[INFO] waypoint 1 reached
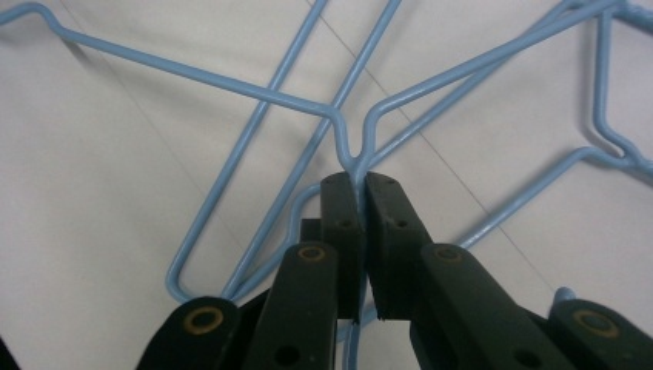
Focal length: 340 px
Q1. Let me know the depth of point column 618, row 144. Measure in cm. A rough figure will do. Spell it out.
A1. fourteen centimetres

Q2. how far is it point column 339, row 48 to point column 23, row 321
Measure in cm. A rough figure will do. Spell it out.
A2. nineteen centimetres

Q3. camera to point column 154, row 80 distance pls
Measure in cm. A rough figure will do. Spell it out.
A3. fifteen centimetres

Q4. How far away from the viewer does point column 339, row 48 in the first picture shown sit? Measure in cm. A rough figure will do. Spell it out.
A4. fifteen centimetres

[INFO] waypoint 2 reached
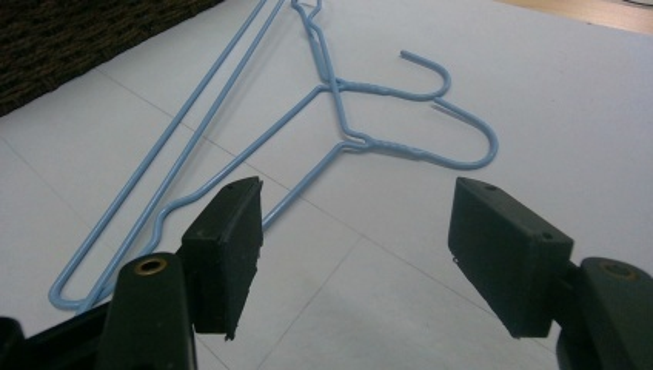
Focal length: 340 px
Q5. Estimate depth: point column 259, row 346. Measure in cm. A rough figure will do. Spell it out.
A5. sixteen centimetres

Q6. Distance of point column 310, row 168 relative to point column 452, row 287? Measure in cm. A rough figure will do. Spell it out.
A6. eleven centimetres

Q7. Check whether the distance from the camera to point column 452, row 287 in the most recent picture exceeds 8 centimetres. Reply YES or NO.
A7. YES

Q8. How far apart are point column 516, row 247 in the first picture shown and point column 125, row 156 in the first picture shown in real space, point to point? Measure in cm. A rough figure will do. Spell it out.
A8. eighteen centimetres

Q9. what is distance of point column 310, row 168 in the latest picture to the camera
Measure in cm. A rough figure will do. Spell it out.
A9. twenty-two centimetres

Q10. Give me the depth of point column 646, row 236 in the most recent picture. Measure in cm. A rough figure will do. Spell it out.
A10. eighteen centimetres

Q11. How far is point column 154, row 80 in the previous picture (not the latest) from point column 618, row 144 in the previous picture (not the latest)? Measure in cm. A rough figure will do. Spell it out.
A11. twenty centimetres

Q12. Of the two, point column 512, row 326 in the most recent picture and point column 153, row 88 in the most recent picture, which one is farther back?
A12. point column 153, row 88 in the most recent picture

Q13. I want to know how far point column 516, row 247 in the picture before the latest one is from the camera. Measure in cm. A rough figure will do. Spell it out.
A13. fourteen centimetres

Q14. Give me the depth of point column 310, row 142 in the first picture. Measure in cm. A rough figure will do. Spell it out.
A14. fifteen centimetres

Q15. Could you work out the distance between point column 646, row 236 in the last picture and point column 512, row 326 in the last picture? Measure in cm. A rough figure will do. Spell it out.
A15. sixteen centimetres

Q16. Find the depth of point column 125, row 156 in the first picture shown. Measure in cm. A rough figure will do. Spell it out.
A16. fifteen centimetres

